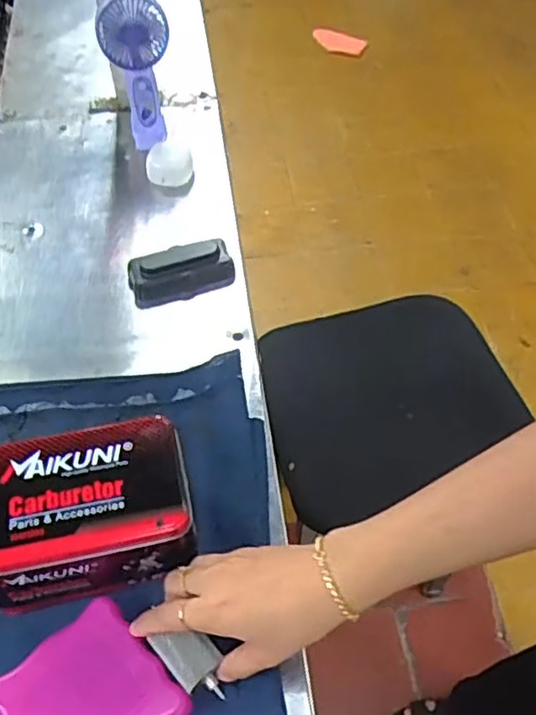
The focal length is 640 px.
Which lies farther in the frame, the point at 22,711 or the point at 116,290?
the point at 116,290

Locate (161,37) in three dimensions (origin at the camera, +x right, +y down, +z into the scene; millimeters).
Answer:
(-121, -356, 759)

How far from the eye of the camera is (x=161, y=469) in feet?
1.458

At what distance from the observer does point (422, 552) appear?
1.218ft

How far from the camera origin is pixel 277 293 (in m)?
1.741

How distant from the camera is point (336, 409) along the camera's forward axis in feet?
2.856

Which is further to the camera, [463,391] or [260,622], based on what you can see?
[463,391]

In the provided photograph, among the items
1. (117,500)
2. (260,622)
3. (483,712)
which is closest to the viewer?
(260,622)

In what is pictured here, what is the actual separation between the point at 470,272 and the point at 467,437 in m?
1.008

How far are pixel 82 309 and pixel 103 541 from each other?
0.318 metres

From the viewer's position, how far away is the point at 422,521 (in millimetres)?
375

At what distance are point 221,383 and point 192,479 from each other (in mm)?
95

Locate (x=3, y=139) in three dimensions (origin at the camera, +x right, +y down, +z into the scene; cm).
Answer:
(-33.9, -27.7, 84.8)

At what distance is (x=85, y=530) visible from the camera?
1.360ft

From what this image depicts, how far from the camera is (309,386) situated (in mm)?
884

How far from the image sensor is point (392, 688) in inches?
45.13

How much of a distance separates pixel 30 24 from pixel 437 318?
758 mm

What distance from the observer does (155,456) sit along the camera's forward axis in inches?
17.75

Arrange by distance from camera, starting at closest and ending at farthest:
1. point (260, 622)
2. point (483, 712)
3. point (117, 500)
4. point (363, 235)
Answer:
point (260, 622) < point (117, 500) < point (483, 712) < point (363, 235)

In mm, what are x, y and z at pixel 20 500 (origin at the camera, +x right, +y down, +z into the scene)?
(-170, 98, 428)

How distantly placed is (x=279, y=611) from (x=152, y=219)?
0.522 meters

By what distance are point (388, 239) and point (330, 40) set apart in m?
0.889

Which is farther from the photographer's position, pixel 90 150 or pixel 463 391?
pixel 463 391
